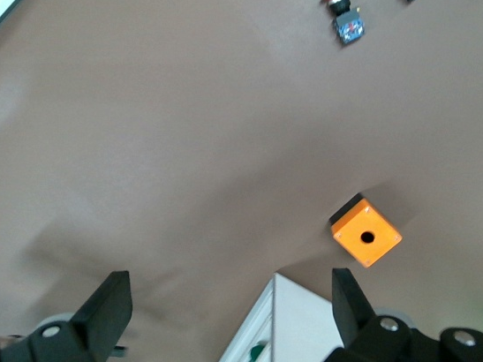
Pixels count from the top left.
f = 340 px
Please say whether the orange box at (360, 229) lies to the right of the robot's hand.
yes
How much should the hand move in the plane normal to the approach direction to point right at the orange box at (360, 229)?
To center the orange box at (360, 229) on the tool axis, the gripper moves 17.7 cm right and 9.9 cm down.
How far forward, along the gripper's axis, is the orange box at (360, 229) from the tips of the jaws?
Projected onto the approach axis, the distance from the fingertips to the orange box at (360, 229) comes to 34.6 cm.
